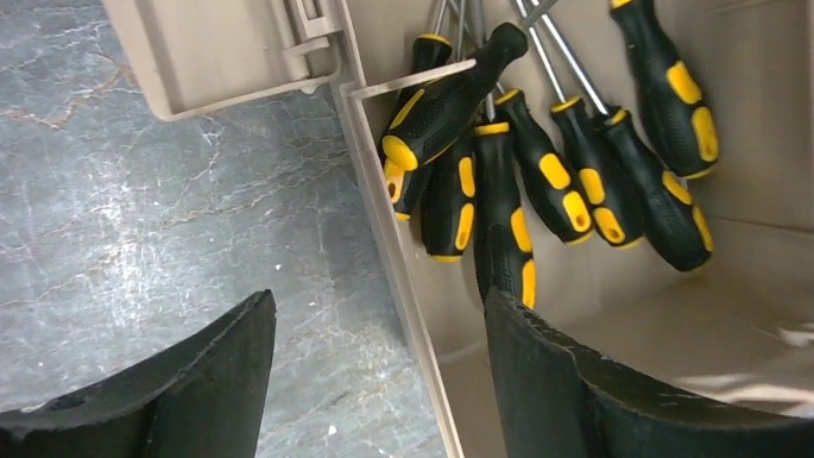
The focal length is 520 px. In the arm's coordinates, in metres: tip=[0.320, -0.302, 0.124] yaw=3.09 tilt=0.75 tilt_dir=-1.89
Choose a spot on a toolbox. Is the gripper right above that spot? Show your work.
Toolbox: pixel (244, 27)
Spot straight below the gripper: (327, 243)
Offset right in the picture ≈ -0.035 m
Offset up in the picture ≈ 0.077 m
Picture right, in the arm's axes = (cos(yaw), sin(yaw)) = (cos(3.09), sin(3.09)) = (-0.999, 0.052)
Picture up, in the arm's axes = (-sin(yaw), cos(yaw)) = (-0.052, -0.999)
Move = offset right * picture right + offset up * picture up = -0.035 * (-0.999, 0.052) + 0.077 * (-0.052, -0.999) = (0.031, -0.079) m
Target = tip + move = (0.320, -0.302) + (0.031, -0.079) = (0.351, -0.381) m
Length of the move = sqrt(0.031^2 + (-0.079)^2) = 0.085 m
Lined up (within 0.02 m)? 0.085 >= 0.02, so no
